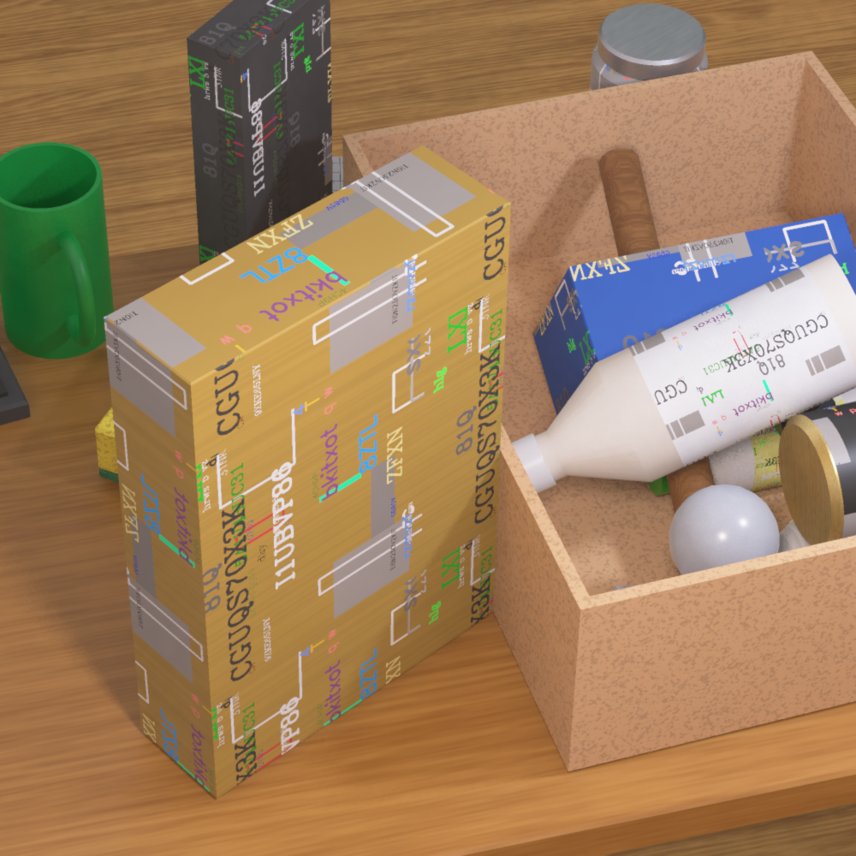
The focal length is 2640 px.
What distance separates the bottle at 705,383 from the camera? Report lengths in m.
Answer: about 1.35 m
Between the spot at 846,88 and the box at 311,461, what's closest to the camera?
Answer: the box at 311,461
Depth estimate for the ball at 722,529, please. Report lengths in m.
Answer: about 1.34 m
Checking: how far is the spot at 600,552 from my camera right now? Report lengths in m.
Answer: about 1.46 m
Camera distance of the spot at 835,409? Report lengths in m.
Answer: about 1.36 m
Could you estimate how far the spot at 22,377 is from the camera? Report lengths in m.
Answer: about 1.57 m
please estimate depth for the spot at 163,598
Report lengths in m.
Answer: about 1.27 m
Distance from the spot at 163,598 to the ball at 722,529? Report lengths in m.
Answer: about 0.29 m
